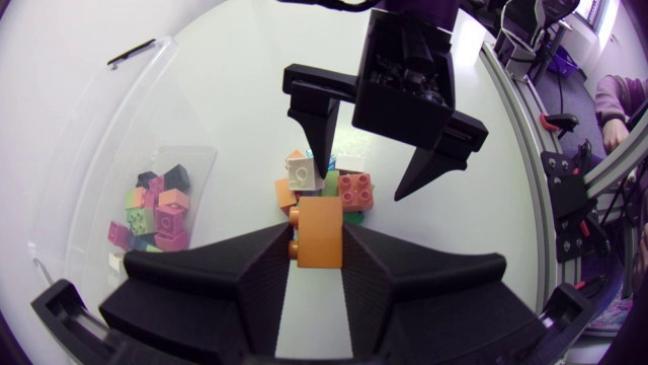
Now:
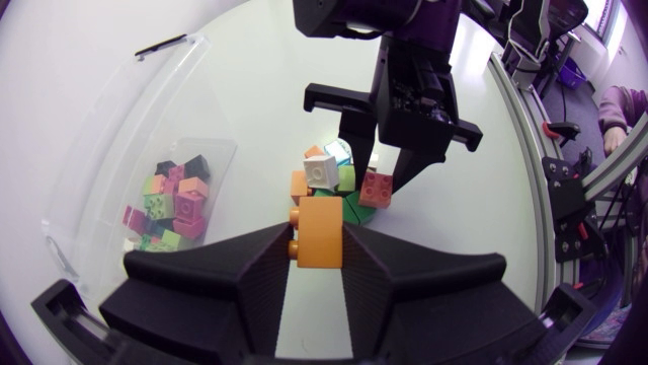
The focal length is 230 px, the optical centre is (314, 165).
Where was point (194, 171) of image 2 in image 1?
[174, 182]
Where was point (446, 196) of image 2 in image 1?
[440, 196]
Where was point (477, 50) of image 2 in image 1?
[467, 40]
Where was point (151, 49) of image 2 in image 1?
[122, 57]
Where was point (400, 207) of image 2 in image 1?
[393, 209]
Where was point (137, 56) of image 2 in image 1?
[110, 65]
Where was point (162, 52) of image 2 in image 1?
[133, 59]
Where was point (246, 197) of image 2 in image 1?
[229, 206]
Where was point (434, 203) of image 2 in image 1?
[429, 205]
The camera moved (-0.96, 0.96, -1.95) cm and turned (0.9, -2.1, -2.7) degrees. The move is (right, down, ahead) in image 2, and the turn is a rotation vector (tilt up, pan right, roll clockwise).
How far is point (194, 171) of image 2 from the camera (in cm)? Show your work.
Same point in image 1: (174, 182)
Lens distortion: too large to triangulate
Depth by eye ~ 24.2 cm
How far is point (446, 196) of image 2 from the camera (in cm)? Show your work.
Same point in image 1: (440, 196)
Lens distortion: too large to triangulate
Depth by eye ~ 25.9 cm
